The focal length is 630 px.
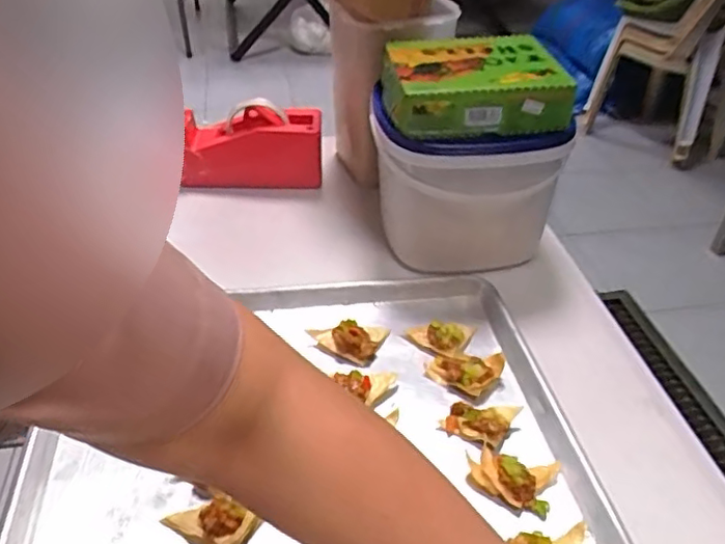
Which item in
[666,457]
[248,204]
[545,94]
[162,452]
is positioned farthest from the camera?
[248,204]

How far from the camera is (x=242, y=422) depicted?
0.281 metres

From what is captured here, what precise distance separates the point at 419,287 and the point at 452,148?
6.59 inches

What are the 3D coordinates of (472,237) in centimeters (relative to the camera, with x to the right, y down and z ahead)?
(12.7, -4.0, 73.1)

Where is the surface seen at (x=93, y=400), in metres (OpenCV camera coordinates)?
(-0.101, 0.048, 0.239)

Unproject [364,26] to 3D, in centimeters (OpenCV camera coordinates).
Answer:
(0.3, -30.5, 78.5)

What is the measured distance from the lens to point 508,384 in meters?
0.642

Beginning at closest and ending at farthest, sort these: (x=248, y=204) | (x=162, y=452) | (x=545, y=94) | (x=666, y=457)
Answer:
(x=162, y=452), (x=666, y=457), (x=545, y=94), (x=248, y=204)

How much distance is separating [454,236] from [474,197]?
2.54 inches

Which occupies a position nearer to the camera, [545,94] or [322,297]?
[545,94]

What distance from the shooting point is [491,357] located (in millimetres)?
645

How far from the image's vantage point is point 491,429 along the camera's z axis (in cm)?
56.7

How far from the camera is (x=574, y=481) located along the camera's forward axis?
555 mm

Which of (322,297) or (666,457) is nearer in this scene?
(666,457)

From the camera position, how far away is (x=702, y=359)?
181.9cm

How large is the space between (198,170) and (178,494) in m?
0.525

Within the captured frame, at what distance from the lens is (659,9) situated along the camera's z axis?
2.342 metres

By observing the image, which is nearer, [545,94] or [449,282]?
[545,94]

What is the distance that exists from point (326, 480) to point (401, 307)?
0.451m

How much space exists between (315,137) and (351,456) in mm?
670

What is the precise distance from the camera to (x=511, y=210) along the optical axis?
2.290 ft

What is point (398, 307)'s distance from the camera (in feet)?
2.401

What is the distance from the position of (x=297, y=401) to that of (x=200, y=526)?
259mm
